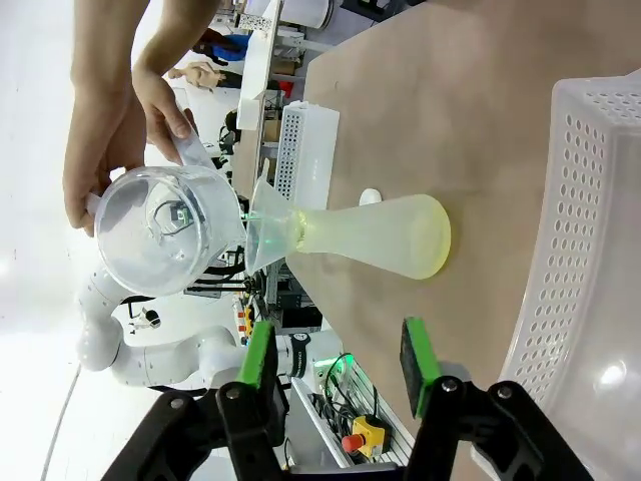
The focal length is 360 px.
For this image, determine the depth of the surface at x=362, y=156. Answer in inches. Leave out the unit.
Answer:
24.5
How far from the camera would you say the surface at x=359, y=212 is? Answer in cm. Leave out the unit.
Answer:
38.2
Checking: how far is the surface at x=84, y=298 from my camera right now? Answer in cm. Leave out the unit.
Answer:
74.8
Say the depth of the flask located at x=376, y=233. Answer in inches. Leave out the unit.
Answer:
14.8
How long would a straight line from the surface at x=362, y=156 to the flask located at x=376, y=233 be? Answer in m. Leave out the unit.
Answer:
0.285
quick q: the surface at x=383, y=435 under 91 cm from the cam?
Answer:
yes
